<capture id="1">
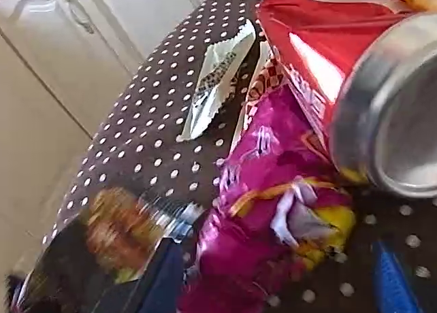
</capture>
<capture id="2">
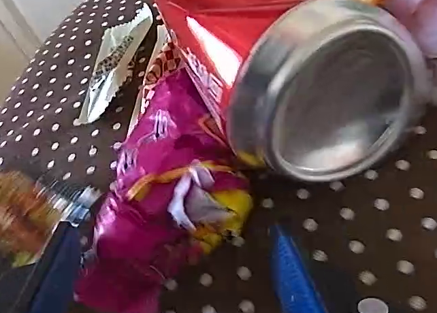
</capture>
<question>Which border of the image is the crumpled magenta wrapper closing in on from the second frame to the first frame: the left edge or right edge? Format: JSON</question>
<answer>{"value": "right edge"}</answer>
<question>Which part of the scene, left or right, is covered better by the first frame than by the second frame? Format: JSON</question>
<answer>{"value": "left"}</answer>
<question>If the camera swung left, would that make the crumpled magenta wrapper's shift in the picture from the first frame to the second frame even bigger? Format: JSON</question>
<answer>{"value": "no"}</answer>
